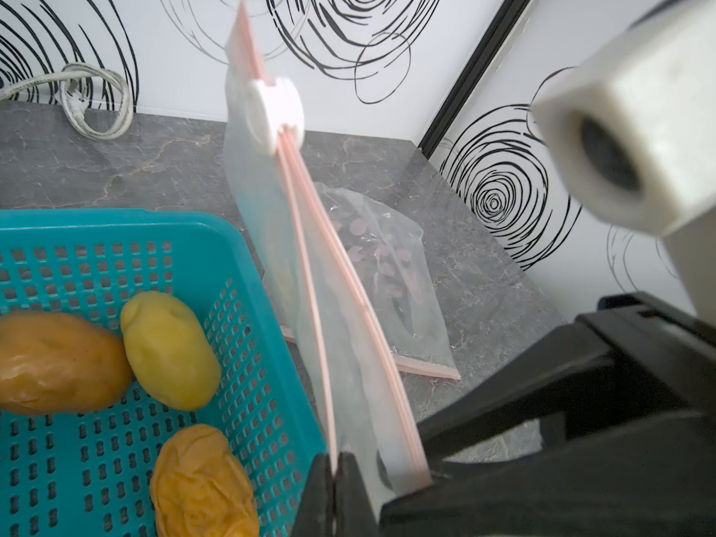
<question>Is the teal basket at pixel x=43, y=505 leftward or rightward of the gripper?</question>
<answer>left</answer>
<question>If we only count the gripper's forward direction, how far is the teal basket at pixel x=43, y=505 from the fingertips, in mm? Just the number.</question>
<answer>64</answer>
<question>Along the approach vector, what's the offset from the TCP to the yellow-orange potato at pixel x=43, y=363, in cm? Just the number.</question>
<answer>9.6</answer>
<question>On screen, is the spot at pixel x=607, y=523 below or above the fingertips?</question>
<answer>below</answer>
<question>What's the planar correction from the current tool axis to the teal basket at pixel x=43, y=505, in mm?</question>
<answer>left 182 / down 120</answer>
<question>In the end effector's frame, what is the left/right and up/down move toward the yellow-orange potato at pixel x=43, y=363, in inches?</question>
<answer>left 6.9 / down 1.6</answer>
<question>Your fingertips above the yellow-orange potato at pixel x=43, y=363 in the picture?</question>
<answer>no</answer>
